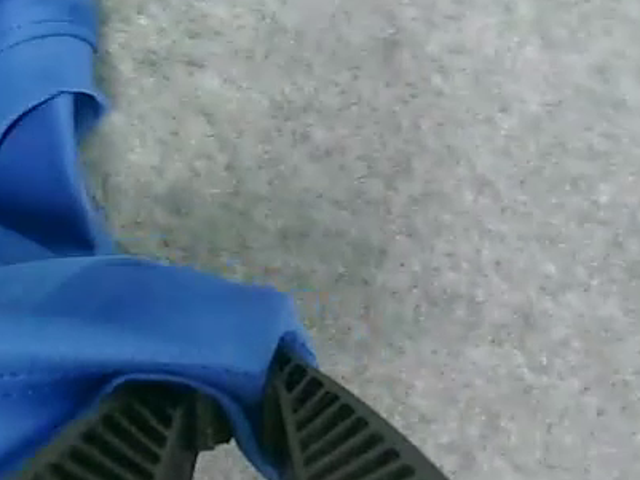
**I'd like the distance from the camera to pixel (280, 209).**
Roughly 28.4 cm.

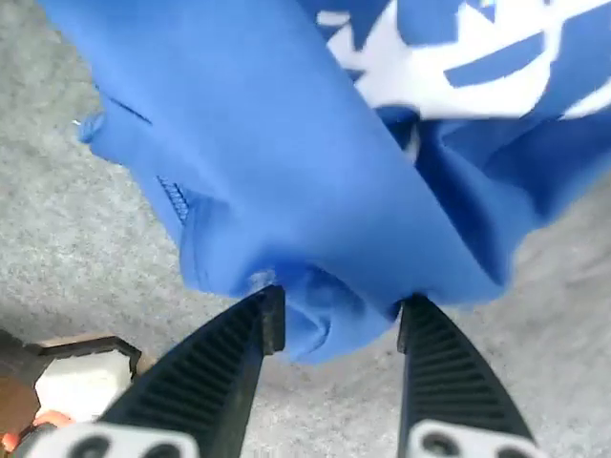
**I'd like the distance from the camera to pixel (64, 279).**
Roughly 22.3 cm.

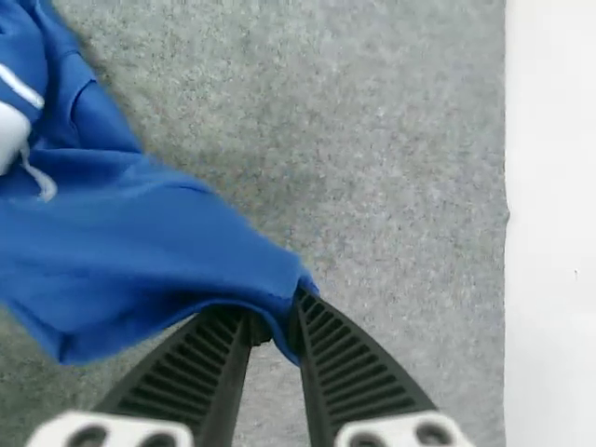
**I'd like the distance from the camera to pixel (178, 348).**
Roughly 9.8 cm.

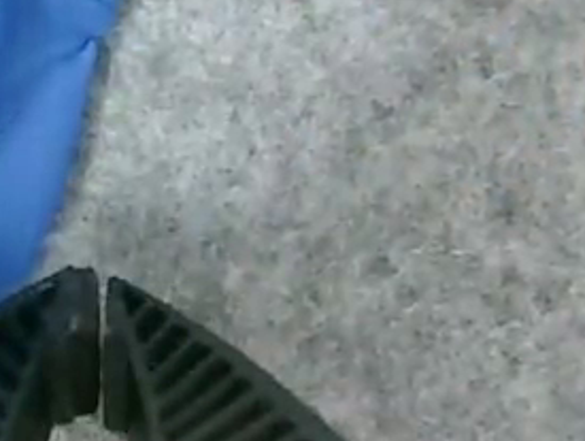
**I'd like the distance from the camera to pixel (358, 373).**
Roughly 14.3 cm.

